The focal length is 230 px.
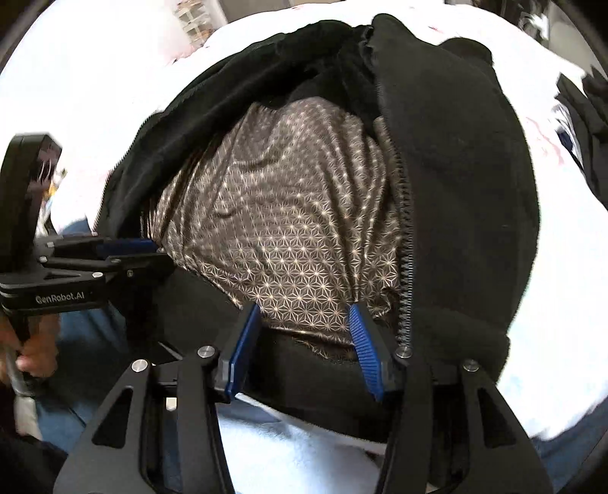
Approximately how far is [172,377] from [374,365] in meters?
0.073

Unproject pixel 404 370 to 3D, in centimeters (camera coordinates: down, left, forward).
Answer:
(4.0, -3.4, 6.8)

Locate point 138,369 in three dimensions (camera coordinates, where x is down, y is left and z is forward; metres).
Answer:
(0.043, 0.060, 0.062)

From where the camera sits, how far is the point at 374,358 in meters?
0.078

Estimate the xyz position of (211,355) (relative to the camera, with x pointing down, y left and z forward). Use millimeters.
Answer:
(38, 34, 75)

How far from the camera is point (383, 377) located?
0.067m

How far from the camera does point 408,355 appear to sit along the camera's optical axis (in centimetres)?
7.3

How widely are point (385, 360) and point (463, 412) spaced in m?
0.035

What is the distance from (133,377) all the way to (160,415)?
1.6cm

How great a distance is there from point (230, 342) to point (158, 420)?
45 millimetres

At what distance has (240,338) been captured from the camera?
90 mm

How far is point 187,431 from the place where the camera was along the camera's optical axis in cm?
4.1

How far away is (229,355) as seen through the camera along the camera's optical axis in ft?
0.254

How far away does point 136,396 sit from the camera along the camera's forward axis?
0.160 ft

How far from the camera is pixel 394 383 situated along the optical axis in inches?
2.50

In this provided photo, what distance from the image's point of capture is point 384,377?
6.7 centimetres
